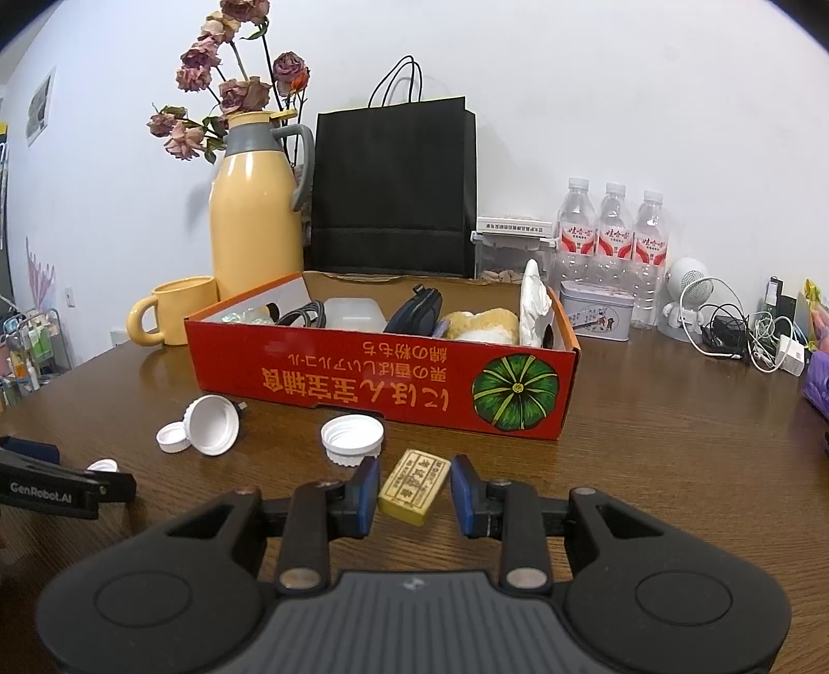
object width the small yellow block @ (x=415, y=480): 0.018 m.
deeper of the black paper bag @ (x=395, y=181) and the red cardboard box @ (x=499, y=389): The black paper bag.
